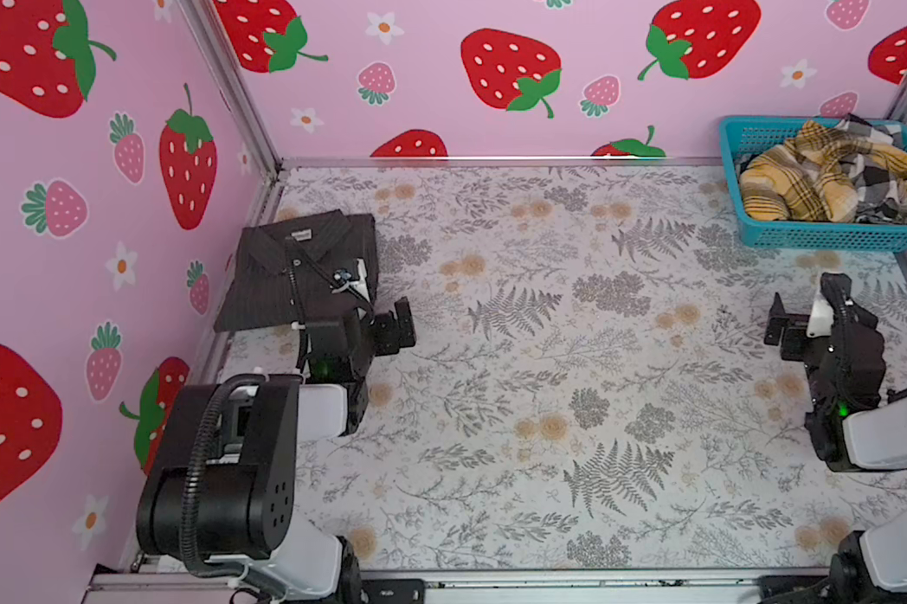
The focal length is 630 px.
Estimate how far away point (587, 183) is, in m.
1.202
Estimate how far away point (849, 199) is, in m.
1.038
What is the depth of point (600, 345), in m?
0.985
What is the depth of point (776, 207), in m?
1.040
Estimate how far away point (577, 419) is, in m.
0.908
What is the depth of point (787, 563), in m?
0.793
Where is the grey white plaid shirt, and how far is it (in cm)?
(881, 196), 101.5 cm
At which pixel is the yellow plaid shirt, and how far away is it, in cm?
(801, 179), 105.6 cm
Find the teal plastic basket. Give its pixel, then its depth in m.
(763, 234), 1.055 m
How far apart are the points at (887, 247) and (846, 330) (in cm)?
40.8
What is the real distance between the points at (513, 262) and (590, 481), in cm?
38.1
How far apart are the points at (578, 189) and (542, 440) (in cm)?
48.7
